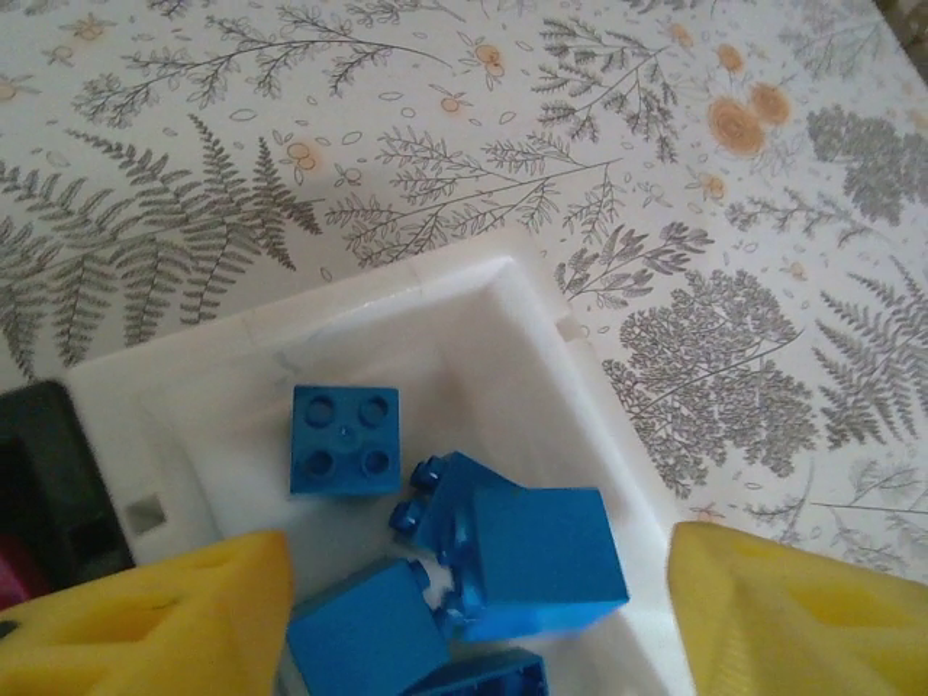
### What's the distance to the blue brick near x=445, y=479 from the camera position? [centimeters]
Roughly 18.0 centimeters from the viewpoint.

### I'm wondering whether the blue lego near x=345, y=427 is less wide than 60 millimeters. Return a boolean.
true

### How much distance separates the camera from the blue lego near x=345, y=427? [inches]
It's about 6.6 inches away.

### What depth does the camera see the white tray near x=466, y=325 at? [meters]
0.190 meters, roughly.

